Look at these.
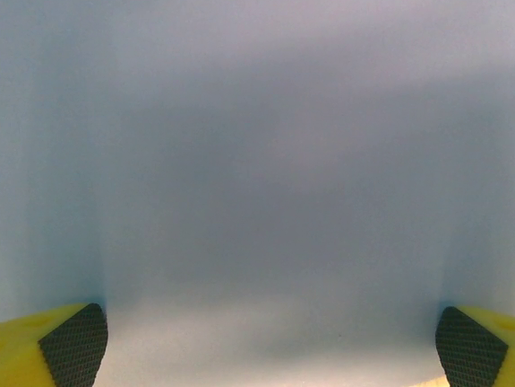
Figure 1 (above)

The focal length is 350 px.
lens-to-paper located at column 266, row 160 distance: 86 mm
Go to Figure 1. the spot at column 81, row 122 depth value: 87 mm
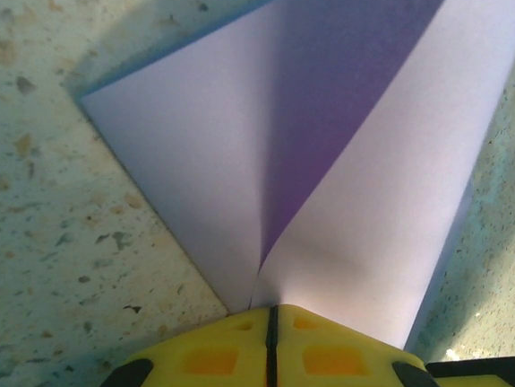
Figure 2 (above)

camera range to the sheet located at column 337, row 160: 90 mm
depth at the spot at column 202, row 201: 71 mm
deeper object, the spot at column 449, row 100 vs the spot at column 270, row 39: the spot at column 449, row 100
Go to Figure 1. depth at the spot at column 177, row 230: 90 mm
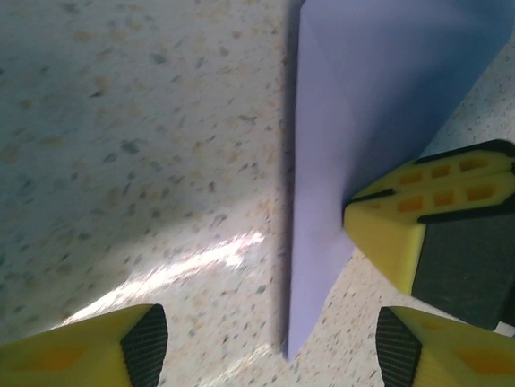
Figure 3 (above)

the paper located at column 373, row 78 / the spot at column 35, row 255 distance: 137 mm
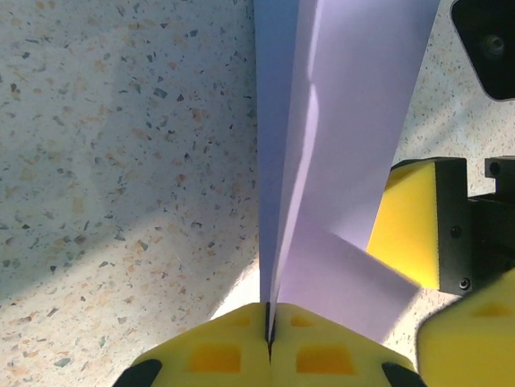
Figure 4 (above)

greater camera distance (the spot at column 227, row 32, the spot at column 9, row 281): the spot at column 227, row 32
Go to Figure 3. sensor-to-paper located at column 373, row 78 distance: 146 mm
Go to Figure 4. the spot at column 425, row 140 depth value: 227 mm
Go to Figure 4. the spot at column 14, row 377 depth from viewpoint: 109 mm
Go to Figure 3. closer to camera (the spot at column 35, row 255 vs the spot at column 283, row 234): the spot at column 35, row 255
